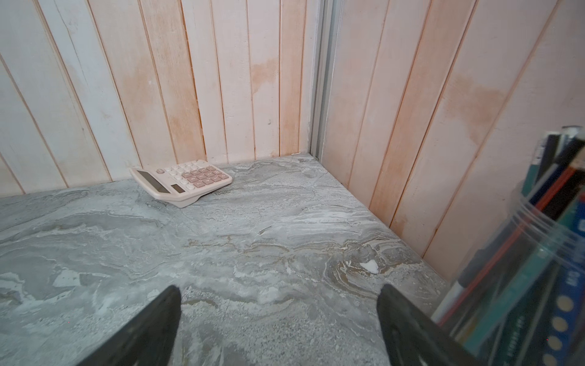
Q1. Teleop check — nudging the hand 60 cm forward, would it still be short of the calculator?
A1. No

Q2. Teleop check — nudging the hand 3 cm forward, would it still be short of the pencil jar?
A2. No

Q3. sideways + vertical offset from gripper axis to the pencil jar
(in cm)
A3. Right 13.3 cm, down 2.9 cm

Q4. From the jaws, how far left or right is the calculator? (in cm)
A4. Left 19.6 cm

